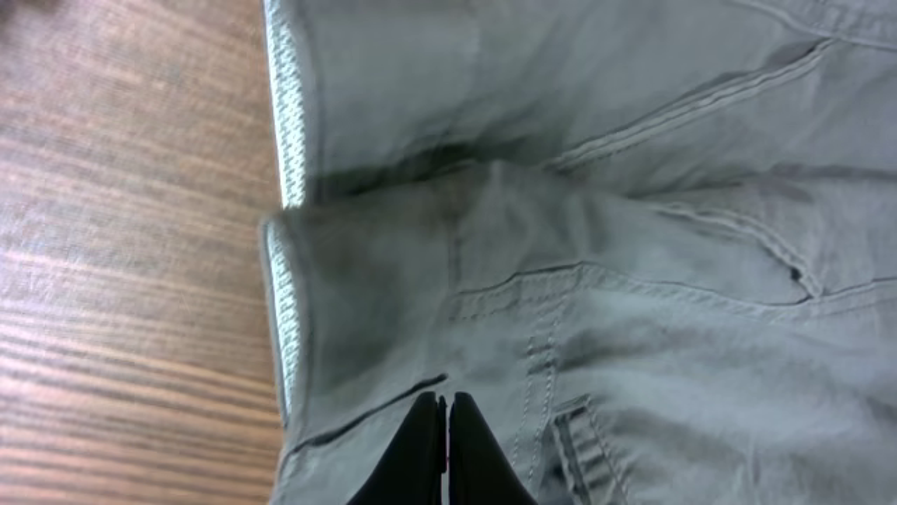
Does the end effector need a leftward or rightward shift to align with the grey cloth at (624, 265)?
Right
What is the projected distance from the fingertips to the grey cloth at (624, 265) along the approach direction? Roughly is fine.
78 millimeters
